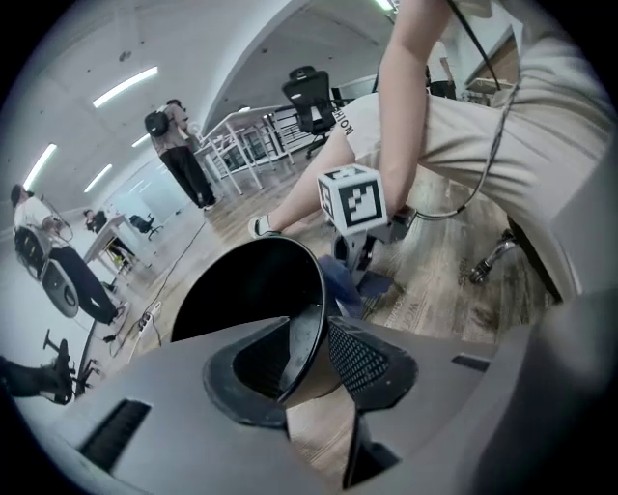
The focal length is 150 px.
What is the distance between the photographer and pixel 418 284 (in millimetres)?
314

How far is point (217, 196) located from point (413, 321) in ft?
8.177

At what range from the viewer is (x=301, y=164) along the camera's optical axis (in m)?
1.692

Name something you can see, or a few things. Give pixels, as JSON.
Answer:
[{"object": "bin", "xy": [315, 290]}]

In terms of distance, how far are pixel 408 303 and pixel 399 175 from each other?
28.3cm

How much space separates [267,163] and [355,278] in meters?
3.029

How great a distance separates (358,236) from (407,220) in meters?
0.100

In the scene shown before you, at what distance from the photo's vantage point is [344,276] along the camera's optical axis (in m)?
0.226

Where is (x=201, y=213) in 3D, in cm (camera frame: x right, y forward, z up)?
(-160.5, 183.6, 50.2)

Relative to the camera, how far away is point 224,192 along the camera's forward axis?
2177 mm

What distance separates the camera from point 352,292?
234 mm

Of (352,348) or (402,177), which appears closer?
(352,348)

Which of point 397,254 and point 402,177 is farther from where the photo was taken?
point 397,254

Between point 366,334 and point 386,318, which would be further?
point 386,318

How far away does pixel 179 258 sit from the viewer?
3.236 feet

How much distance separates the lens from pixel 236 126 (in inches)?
49.73

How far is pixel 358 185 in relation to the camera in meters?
0.155

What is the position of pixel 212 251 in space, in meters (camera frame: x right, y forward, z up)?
(-0.611, 0.819, -0.029)
